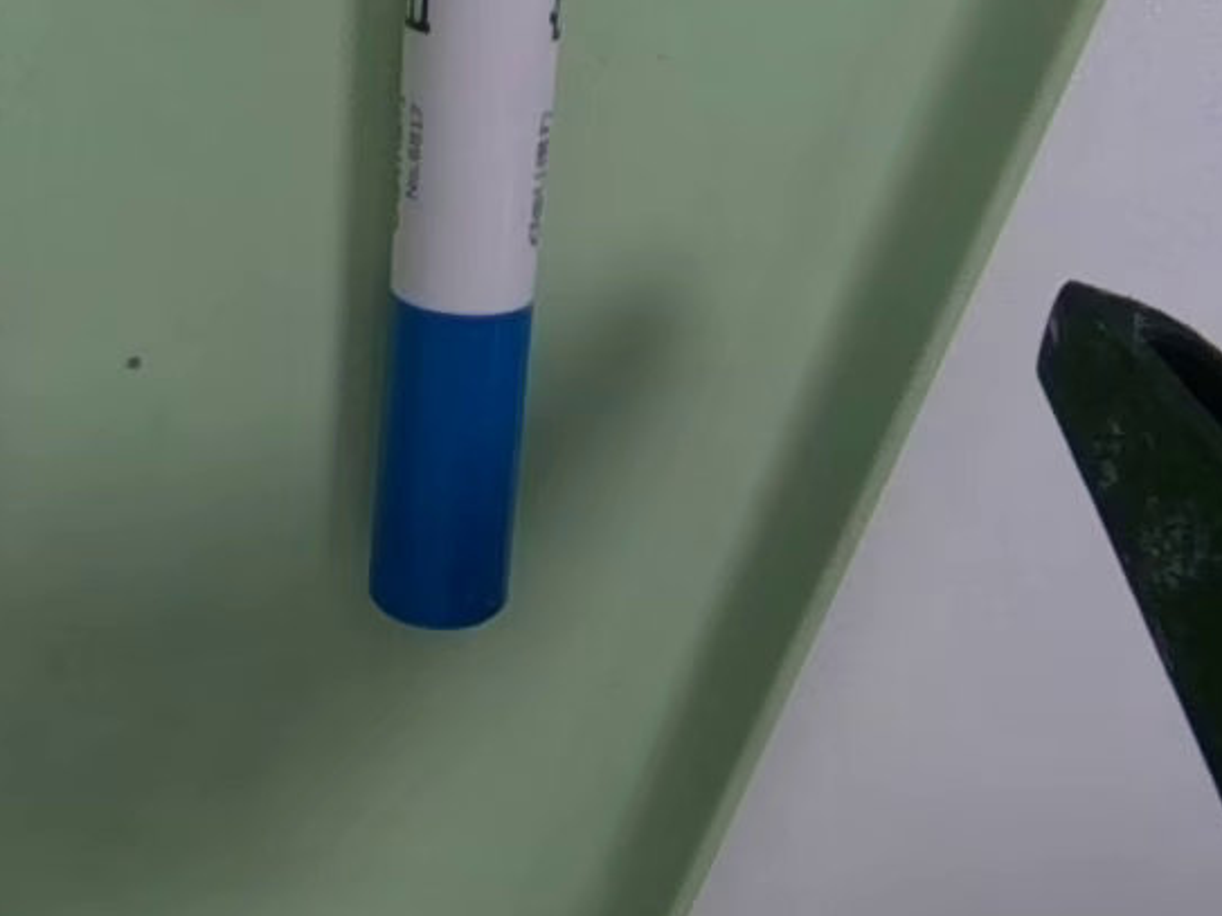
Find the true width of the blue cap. I'd estimate 1.5 cm.
